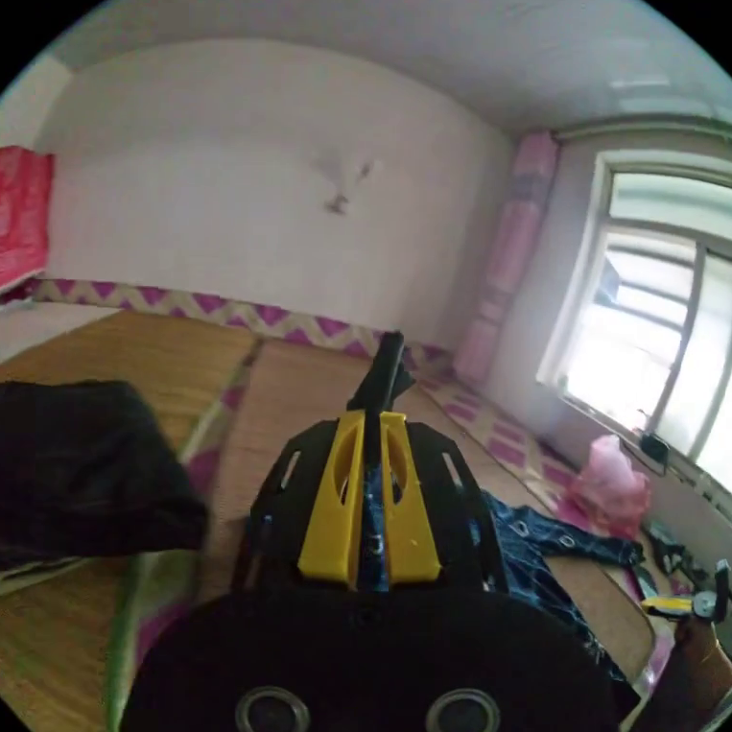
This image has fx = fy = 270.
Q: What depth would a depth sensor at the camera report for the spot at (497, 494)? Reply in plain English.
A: The spot at (497, 494) sits about 0.77 m away.
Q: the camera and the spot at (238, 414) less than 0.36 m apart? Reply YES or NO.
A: NO
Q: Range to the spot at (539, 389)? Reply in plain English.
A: About 1.59 m.
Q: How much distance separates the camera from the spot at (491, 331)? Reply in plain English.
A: Maybe 1.96 m.
